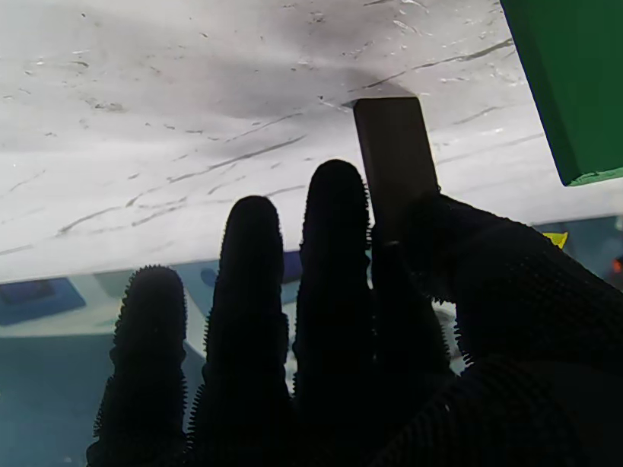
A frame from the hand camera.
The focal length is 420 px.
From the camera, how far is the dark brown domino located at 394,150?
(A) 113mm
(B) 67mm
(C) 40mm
A

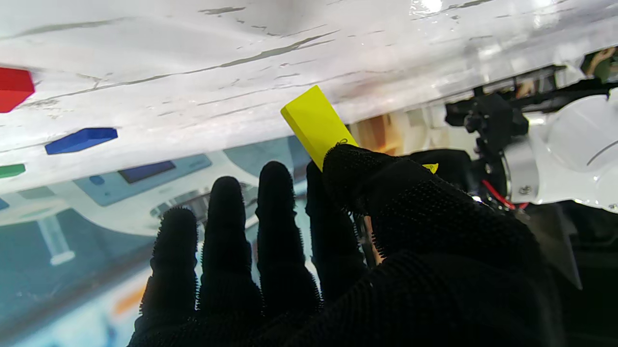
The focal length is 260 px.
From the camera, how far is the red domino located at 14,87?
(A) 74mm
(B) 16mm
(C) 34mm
A

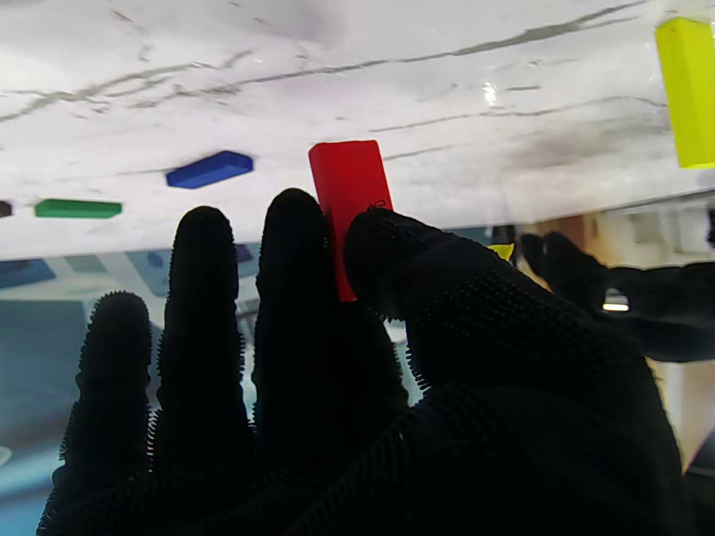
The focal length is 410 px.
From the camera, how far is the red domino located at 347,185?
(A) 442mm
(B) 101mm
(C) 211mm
B

